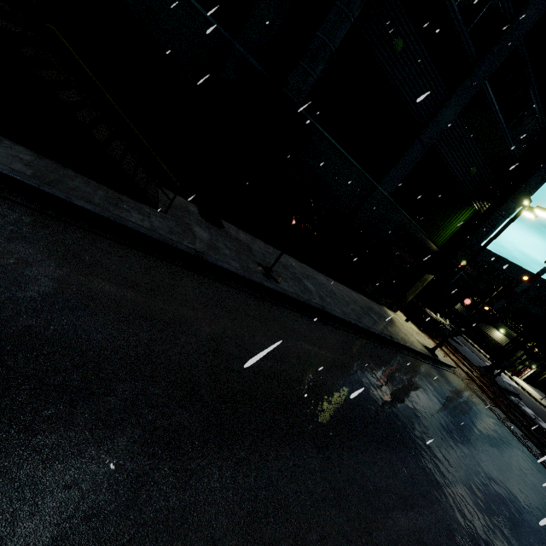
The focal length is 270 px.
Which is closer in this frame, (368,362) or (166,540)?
(166,540)

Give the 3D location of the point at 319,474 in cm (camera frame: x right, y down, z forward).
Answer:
(72, 310, 420)

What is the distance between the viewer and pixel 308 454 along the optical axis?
4391mm

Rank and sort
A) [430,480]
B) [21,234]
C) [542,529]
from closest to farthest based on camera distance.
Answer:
[21,234] < [430,480] < [542,529]

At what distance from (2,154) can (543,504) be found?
17.3 metres

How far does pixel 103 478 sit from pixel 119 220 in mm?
4886

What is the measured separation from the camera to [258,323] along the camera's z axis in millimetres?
6723

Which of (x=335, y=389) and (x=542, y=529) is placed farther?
(x=542, y=529)

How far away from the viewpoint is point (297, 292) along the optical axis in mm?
9625

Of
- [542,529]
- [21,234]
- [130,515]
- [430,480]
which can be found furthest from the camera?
[542,529]

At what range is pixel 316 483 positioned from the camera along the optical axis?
4047 mm

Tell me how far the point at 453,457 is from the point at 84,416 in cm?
905

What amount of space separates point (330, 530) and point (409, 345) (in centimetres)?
1188

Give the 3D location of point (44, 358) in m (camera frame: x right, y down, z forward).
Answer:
(-2.60, 0.98, 3.11)

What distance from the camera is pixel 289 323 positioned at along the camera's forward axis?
7.84 meters

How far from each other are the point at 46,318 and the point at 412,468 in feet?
24.0

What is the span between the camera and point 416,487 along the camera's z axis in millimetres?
5438

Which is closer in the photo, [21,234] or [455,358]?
[21,234]

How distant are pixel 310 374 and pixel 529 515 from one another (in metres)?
7.68

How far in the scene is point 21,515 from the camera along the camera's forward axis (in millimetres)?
2113

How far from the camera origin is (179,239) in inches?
281

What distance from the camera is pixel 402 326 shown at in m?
16.9

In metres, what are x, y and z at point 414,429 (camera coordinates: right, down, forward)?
(3.82, 4.23, 7.38)
